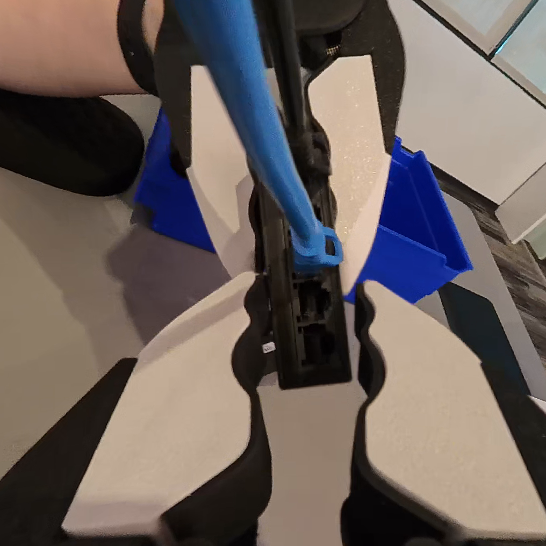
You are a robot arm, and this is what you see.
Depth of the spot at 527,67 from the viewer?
Around 284.8 centimeters
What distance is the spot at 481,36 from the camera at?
Around 274.4 centimeters
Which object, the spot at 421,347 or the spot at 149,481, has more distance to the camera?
The spot at 421,347
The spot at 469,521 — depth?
Around 5.7 centimeters
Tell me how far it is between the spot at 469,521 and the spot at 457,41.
Around 321.9 centimeters
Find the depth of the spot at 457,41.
Around 271.4 centimeters
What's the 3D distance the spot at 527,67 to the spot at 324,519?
Around 340.9 centimeters
